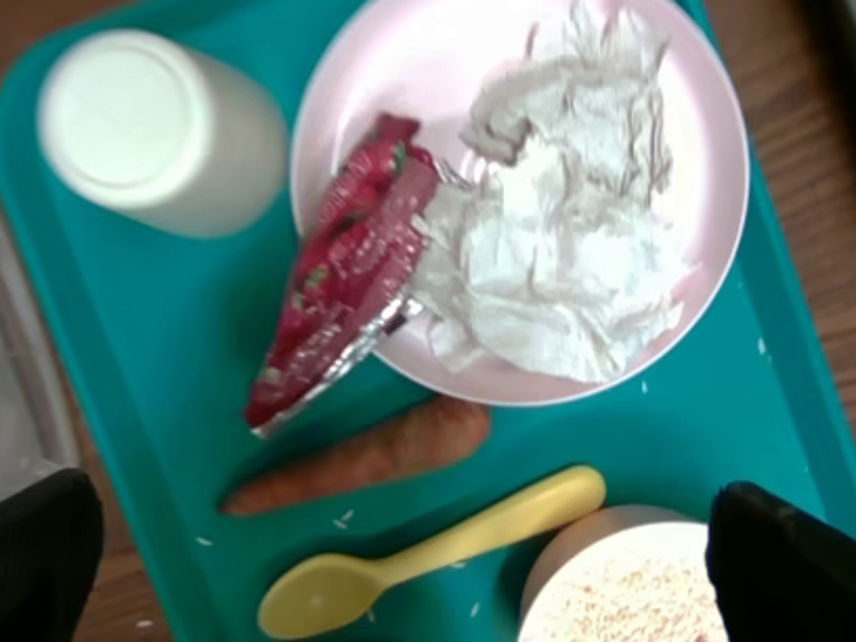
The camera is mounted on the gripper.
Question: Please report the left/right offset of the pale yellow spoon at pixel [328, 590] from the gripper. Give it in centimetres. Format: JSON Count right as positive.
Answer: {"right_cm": -3.4}

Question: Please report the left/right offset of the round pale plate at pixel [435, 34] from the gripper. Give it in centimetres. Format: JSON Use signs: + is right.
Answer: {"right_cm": 1.2}

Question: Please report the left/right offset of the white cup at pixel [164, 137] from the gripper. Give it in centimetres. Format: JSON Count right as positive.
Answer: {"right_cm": -7.6}

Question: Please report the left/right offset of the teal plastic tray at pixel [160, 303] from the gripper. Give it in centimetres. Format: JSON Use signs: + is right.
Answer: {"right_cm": -10.9}

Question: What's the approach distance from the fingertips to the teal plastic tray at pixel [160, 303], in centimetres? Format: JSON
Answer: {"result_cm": 19.3}

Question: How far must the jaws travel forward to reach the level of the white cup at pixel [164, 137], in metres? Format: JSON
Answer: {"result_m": 0.141}

